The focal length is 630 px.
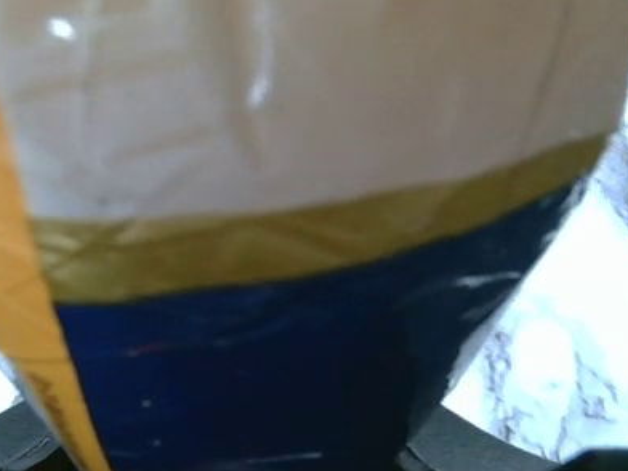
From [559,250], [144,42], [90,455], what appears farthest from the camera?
[559,250]

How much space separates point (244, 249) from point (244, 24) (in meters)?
0.016

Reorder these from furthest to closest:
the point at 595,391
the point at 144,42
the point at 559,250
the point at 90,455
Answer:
the point at 559,250 → the point at 595,391 → the point at 90,455 → the point at 144,42

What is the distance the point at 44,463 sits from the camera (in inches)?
2.93

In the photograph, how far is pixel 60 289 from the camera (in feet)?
0.158

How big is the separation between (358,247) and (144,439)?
29mm

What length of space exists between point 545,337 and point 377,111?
25.4 centimetres

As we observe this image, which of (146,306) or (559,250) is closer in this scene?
(146,306)

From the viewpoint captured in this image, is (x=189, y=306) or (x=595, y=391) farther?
(x=595, y=391)

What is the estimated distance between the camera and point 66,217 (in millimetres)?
45

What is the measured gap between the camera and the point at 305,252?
0.049 m

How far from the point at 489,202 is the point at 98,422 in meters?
0.041

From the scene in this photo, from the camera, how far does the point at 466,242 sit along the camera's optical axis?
2.05 inches

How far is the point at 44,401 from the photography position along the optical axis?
5.8 cm

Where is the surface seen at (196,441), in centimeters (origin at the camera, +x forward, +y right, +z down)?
(5.9, -1.1, 2.0)

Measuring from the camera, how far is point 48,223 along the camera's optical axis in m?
0.045

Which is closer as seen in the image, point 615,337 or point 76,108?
point 76,108

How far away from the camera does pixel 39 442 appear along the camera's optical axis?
0.079 meters

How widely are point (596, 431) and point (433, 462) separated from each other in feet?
0.723

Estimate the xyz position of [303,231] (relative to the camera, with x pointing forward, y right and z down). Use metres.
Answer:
(0.048, -0.001, 0.000)

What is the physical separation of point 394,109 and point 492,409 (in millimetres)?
249

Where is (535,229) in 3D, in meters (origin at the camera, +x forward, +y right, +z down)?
(0.055, 0.019, 0.000)

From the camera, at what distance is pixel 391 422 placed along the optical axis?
6.5 cm
